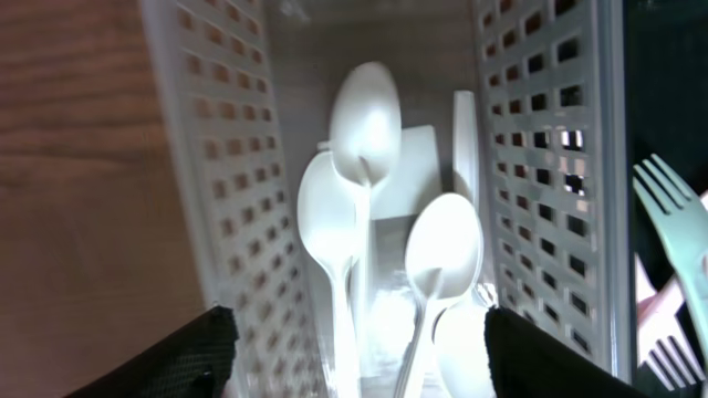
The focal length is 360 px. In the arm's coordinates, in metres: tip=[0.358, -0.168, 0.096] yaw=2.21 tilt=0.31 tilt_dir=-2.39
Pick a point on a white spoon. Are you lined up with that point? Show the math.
White spoon: pixel (365, 126)
Where the gripper would land: (361, 233)
Gap right in the image ≈ 0.002 m
Gap up in the image ≈ 0.057 m
Image right, in the arm's axes = (cos(yaw), sin(yaw)) = (cos(2.21), sin(2.21)) = (-0.597, 0.803)
Image up, in the arm's axes = (-sin(yaw), cos(yaw)) = (-0.803, -0.597)
Move = gap right × image right + gap up × image up = 0.002 × (-0.597, 0.803) + 0.057 × (-0.803, -0.597) = (-0.047, -0.032) m
New position = tip + move = (0.358, -0.168) + (-0.047, -0.032) = (0.311, -0.200) m
Distance to move = √((-0.047)² + (-0.032)²) = 0.057 m
Lined up (within 0.02 m)? 0.057 ≥ 0.02, so no
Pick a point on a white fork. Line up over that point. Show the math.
White fork: pixel (669, 199)
Where the gripper would land: (361, 233)
Gap right in the image ≈ 0.146 m
Gap up in the image ≈ 0.024 m
Image right, in the arm's axes = (cos(yaw), sin(yaw)) = (cos(2.21), sin(2.21)) = (-0.597, 0.803)
Image up, in the arm's axes = (-sin(yaw), cos(yaw)) = (-0.803, -0.597)
Move = gap right × image right + gap up × image up = 0.146 × (-0.597, 0.803) + 0.024 × (-0.803, -0.597) = (-0.106, 0.103) m
New position = tip + move = (0.358, -0.168) + (-0.106, 0.103) = (0.252, -0.065) m
Distance to move = √((-0.106)² + 0.103²) = 0.148 m
Already lined up (within 0.02 m)? 0.148 ≥ 0.02, so no
